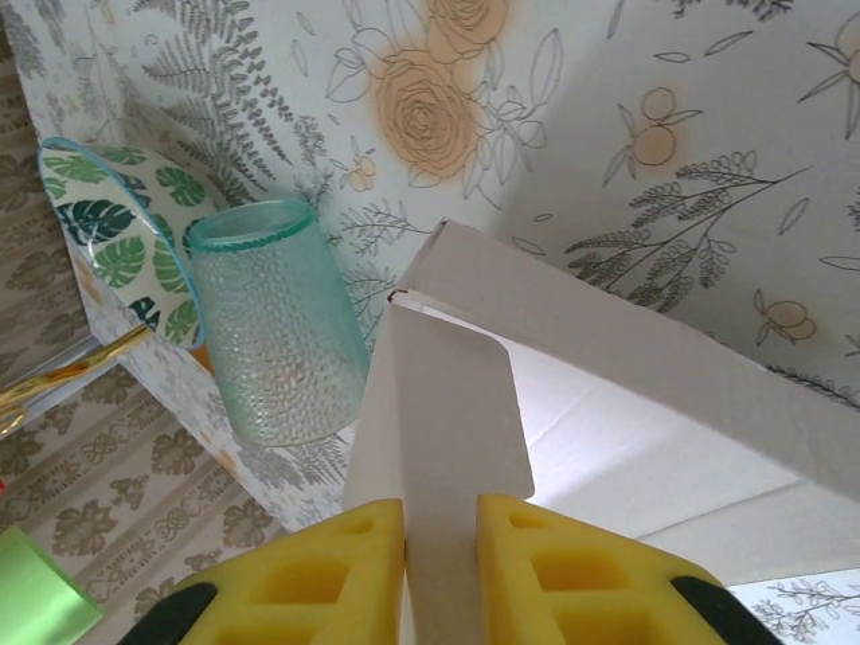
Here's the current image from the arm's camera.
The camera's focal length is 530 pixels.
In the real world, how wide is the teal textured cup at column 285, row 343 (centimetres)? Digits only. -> 6.5
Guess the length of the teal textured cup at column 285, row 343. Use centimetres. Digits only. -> 11.2
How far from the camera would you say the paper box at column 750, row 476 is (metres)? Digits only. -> 0.140
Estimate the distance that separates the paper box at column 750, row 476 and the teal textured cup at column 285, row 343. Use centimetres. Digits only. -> 17.5
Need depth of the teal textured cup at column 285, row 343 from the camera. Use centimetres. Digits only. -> 22.5
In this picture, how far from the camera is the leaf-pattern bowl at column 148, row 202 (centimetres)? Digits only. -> 23.1
